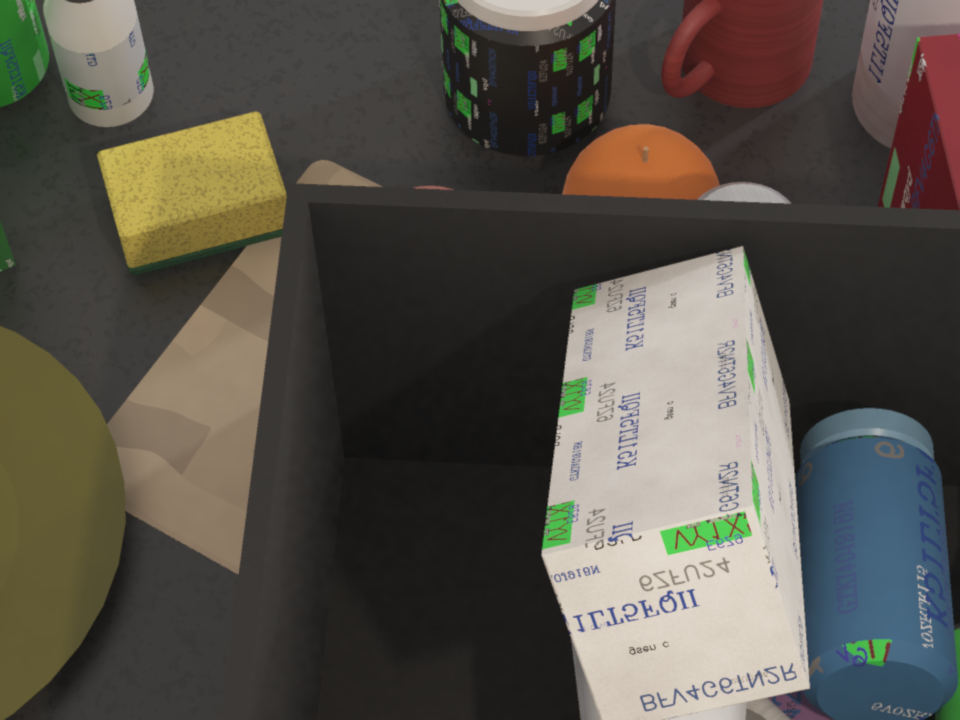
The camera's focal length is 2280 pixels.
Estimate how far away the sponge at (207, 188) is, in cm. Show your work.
Actual span ≈ 8.5 cm
Opposite edges: (113, 214), (278, 170)
Apparent span = sqrt((278 - 113)^2 + (214 - 170)^2) = 171 px
Depth = focal length * actual span / apparent span = 2280 * 8.5 / 171 = 113.3 cm
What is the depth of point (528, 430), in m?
1.07
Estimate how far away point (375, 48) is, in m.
1.24
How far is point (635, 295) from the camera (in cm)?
90.7
